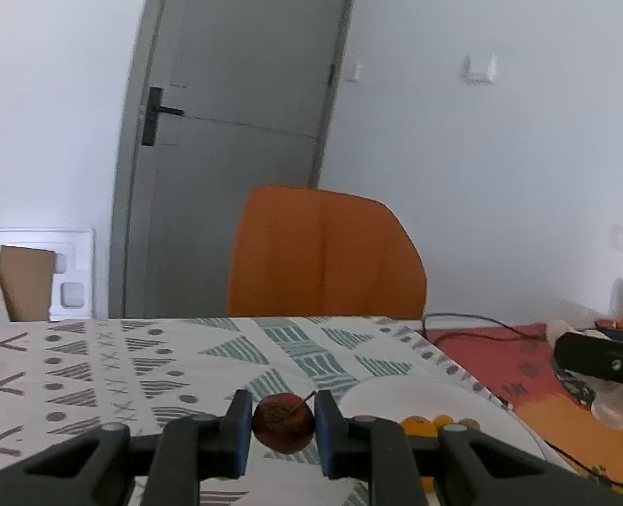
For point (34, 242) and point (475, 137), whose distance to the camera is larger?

The more distant is point (34, 242).

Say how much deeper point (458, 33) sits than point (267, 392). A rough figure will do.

Close to 0.8 meters.

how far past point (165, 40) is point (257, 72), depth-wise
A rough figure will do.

By about 0.2 meters.

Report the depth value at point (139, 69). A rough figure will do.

Maybe 1.4 meters.

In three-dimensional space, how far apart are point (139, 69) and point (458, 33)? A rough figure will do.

Around 1.2 meters, point to point.

